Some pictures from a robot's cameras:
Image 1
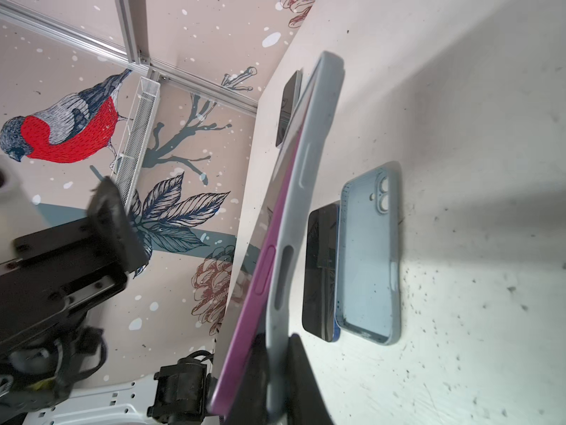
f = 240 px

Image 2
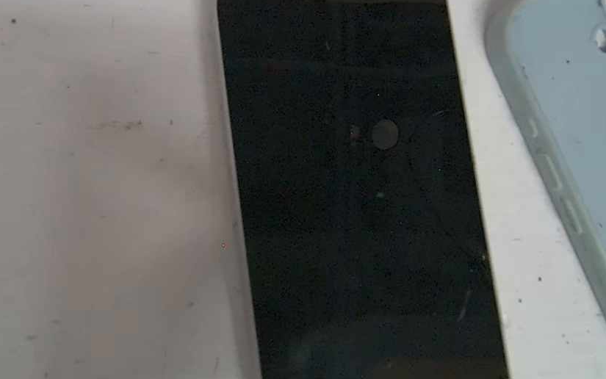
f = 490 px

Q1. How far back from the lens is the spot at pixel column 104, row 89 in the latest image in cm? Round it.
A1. 13 centimeters.

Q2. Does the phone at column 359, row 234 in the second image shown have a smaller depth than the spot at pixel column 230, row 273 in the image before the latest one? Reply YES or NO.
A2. YES.

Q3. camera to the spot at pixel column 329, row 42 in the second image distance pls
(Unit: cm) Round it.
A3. 14 centimeters.

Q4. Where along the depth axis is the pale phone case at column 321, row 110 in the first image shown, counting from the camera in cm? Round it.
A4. 10 centimeters.

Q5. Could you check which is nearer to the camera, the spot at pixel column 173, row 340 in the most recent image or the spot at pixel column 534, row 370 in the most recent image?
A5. The spot at pixel column 173, row 340 in the most recent image.

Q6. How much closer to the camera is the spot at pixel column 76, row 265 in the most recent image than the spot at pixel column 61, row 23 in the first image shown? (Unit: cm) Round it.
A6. 54 centimeters.

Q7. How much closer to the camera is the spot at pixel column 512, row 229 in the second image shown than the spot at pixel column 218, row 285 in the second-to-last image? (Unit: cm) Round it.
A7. 62 centimeters.

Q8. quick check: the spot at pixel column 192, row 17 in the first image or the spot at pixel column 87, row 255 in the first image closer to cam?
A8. The spot at pixel column 87, row 255 in the first image.

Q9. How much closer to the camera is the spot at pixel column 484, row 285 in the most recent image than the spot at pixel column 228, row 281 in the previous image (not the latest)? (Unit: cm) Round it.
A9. 65 centimeters.

